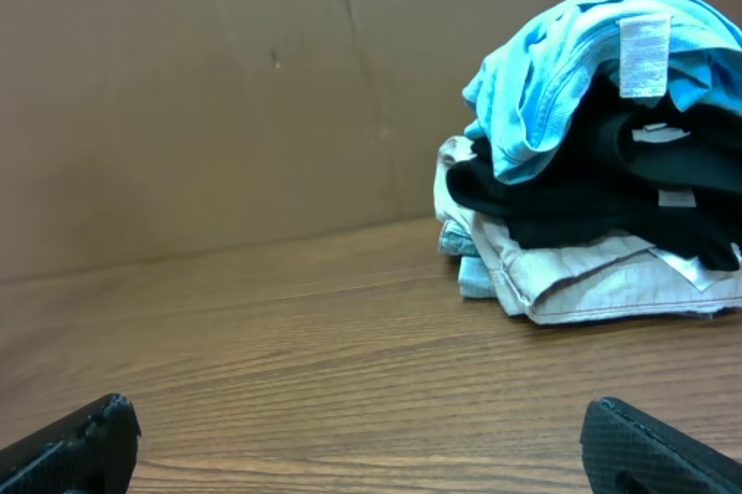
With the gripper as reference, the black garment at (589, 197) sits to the right.
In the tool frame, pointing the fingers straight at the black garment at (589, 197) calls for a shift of 0.162 meters to the right and 0.037 meters down.
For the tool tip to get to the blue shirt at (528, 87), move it 0.117 meters to the right, 0.034 meters up and 0.280 meters forward.
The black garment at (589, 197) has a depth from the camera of 0.337 meters.
